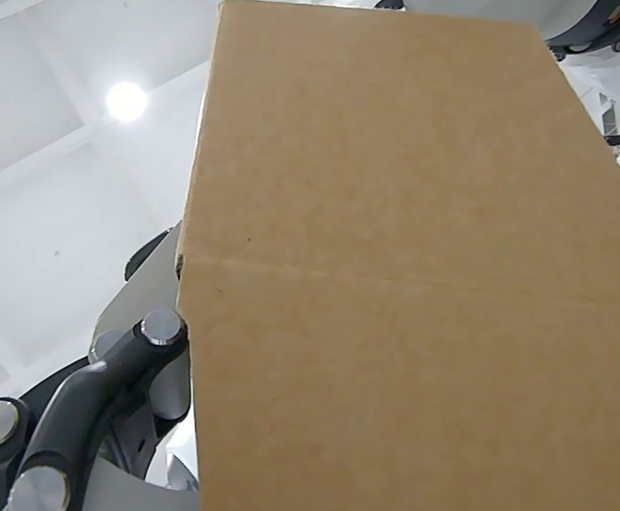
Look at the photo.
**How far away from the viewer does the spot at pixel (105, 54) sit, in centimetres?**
About 306 cm

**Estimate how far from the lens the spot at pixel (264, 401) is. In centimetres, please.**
About 7 cm

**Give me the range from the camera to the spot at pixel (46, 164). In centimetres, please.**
About 321 cm

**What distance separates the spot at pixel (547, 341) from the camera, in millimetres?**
About 80 mm

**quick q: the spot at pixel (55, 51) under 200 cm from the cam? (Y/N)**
N

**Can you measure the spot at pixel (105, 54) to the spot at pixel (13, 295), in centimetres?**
About 217 cm

